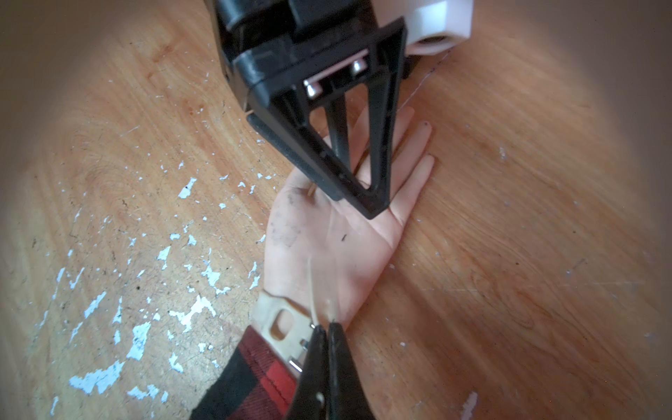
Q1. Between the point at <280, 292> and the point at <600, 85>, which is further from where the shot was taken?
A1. The point at <600, 85>

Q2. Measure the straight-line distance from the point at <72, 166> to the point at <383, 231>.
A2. 0.291 m

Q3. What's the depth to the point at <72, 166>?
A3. 0.222 m

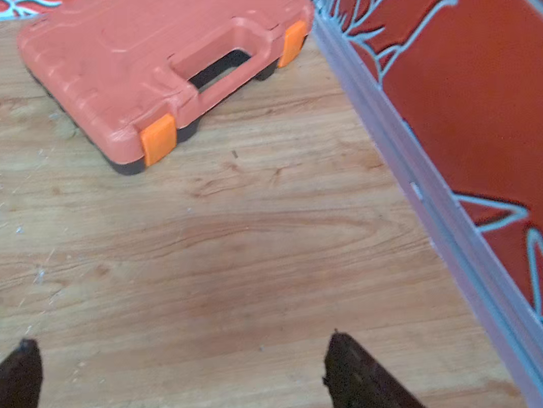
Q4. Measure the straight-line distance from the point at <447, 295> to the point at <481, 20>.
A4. 0.224 m

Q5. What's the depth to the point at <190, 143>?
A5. 0.323 m

